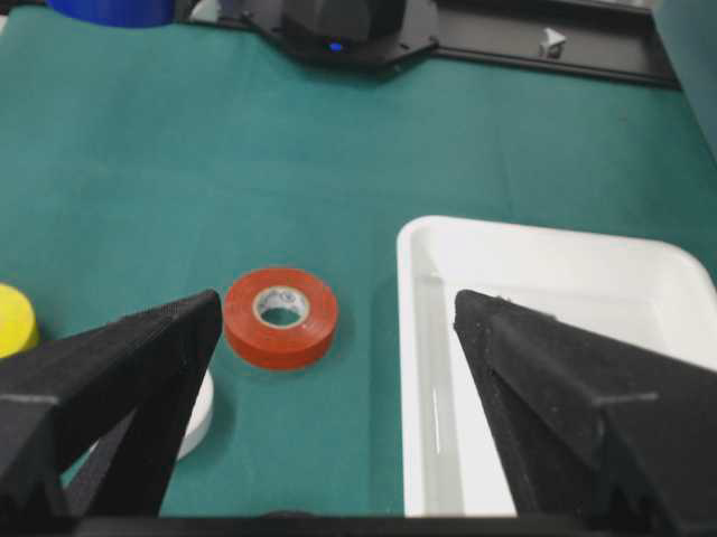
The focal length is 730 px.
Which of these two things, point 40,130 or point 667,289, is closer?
point 667,289

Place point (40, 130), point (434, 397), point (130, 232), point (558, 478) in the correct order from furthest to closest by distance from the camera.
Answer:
point (40, 130)
point (130, 232)
point (434, 397)
point (558, 478)

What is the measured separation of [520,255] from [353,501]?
0.712 feet

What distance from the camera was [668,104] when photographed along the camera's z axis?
748mm

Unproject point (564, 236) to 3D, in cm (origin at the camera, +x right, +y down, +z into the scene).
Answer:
(14.6, -3.0, 50.9)

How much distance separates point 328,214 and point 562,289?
18.3 centimetres

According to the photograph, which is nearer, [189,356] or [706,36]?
[189,356]

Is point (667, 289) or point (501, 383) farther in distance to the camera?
point (667, 289)

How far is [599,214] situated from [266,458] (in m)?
0.357

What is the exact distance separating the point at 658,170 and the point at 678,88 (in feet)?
0.539

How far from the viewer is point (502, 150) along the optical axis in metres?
0.648

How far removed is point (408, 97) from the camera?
0.689 m

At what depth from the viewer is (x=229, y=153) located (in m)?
0.592

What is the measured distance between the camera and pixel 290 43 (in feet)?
2.282

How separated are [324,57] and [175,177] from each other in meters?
0.211

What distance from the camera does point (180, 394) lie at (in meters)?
0.132

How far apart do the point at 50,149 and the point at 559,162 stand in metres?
0.428

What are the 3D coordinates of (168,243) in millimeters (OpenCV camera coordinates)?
(-132, -25, 511)

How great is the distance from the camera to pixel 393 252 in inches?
21.10

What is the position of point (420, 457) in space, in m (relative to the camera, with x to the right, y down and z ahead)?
(0.033, 0.091, 0.372)

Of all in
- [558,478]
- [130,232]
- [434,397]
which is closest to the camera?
[558,478]

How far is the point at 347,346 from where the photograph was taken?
0.468 meters

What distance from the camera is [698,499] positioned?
78 mm
